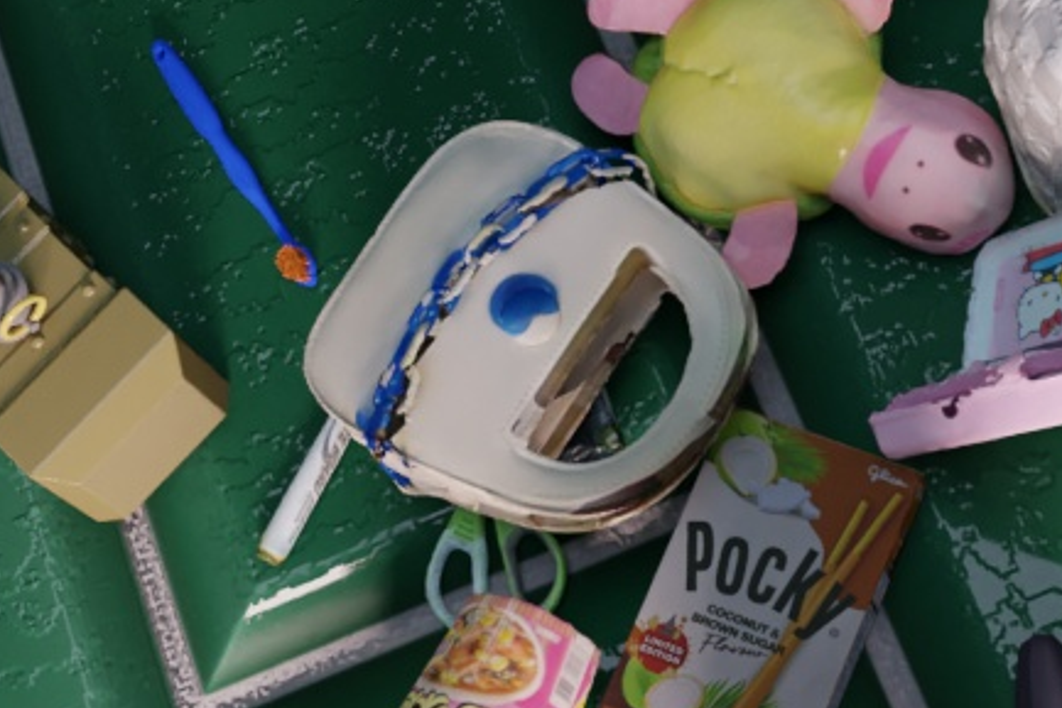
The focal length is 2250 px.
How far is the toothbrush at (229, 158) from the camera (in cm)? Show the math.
Edge pixels: (155, 40), (310, 286)
True span across the line of sight ~ 15.9 cm
Span in the image = sqrt((310 - 155)**2 + (286 - 40)**2) = 291 px
Distance from the camera = focal length * true span / span in the image = 2250 * 15.9 / 291 = 122.9 cm
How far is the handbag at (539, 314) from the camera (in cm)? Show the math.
Edge pixels: (303, 345), (757, 345)
True span across the line of sight ~ 22.0 cm
Span in the image = 757 - 303 = 454 px
Distance from the camera = focal length * true span / span in the image = 2250 * 22.0 / 454 = 109.0 cm
